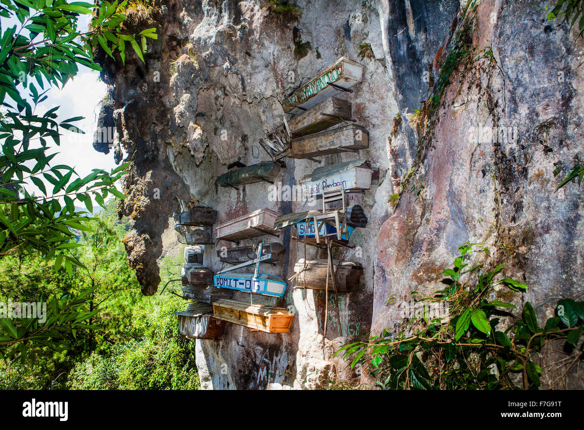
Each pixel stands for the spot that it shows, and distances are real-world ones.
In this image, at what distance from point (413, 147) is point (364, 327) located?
3544 mm

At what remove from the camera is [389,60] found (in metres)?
6.77

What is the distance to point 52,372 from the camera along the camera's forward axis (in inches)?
612

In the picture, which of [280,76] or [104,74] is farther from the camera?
[104,74]

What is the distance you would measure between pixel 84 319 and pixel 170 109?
944cm

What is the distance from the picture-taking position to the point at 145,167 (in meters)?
11.3

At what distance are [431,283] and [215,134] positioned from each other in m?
7.30

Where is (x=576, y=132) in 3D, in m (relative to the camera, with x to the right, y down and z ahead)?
(2.70, -0.78, 3.51)

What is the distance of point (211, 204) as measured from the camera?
12055mm

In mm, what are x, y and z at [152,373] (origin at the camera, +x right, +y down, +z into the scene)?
(-5917, 6739, 15742)

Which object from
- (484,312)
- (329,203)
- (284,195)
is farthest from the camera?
(284,195)

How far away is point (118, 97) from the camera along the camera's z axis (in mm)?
11102

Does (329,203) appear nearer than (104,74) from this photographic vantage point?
Yes

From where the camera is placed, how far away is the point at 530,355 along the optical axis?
2986mm

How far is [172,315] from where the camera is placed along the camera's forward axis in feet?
57.4

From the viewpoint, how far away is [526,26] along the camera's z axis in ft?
13.3

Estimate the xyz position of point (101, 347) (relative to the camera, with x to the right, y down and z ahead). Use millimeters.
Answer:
(-8393, 5842, 16281)

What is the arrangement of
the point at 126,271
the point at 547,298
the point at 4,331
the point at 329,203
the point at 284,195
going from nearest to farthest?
the point at 4,331 < the point at 547,298 < the point at 329,203 < the point at 284,195 < the point at 126,271

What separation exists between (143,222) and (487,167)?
9605 mm

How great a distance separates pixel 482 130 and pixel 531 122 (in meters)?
0.63

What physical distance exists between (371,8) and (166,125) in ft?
22.0

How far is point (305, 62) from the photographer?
8.66m
